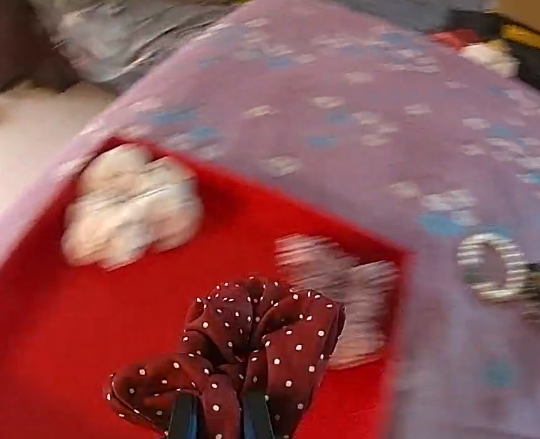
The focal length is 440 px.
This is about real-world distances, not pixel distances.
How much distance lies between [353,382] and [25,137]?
5.209ft

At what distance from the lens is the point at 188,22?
1.297 metres

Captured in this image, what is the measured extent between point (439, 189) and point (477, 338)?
15.8 cm

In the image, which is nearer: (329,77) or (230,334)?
(230,334)

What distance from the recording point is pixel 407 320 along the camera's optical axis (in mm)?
298

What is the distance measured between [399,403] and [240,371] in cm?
17.4

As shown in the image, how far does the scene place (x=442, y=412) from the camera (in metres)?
0.256

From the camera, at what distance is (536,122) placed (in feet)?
1.909

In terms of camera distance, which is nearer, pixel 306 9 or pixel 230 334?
pixel 230 334

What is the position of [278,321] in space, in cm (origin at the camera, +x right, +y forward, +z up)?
(0.3, 14.0, -3.3)

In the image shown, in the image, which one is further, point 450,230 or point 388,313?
point 450,230

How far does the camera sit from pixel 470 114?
532 millimetres

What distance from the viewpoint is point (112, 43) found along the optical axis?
1.290 meters

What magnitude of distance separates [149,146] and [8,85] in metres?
1.754

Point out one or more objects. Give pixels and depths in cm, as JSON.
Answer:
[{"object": "pink floral bedspread", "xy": [474, 157], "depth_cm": 46.4}, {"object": "red tray", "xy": [53, 358], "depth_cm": 22.3}, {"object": "polka-dot scrunchie", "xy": [258, 344], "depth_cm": 13.4}]

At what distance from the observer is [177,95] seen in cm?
41.4

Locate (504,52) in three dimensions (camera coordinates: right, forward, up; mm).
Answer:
(683, 1082, 509)

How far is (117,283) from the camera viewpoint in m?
0.262
